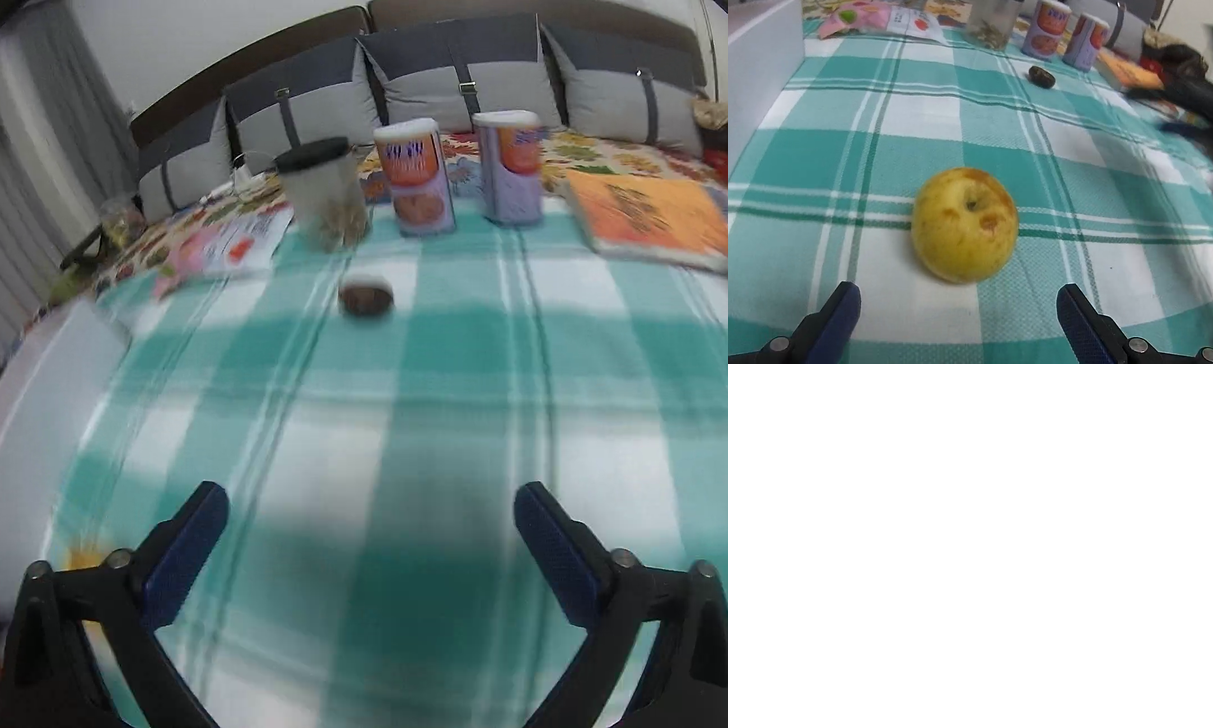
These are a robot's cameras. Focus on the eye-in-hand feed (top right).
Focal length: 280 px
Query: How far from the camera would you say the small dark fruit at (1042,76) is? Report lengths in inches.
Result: About 15 in from the camera.
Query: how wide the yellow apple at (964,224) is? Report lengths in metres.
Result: Just about 0.06 m.
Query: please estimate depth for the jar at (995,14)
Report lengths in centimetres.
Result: 40 cm from the camera.
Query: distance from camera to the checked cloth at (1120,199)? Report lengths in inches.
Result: Looks like 10 in.
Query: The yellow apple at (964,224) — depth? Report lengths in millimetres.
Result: Close to 144 mm.
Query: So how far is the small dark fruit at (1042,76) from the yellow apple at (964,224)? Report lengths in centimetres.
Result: Around 32 cm.
